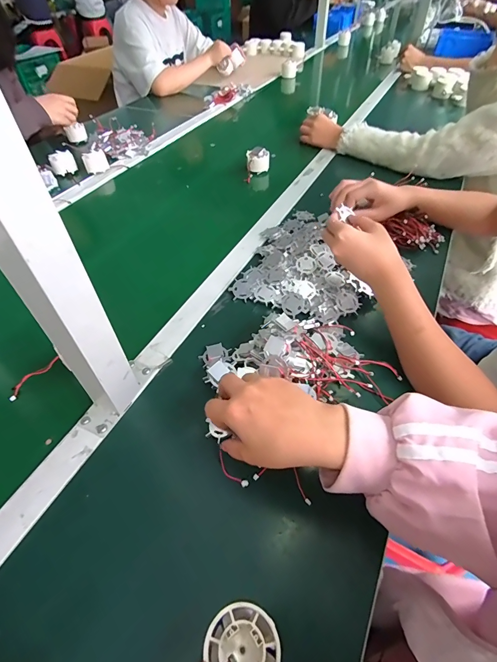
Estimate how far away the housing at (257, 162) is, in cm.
80.0
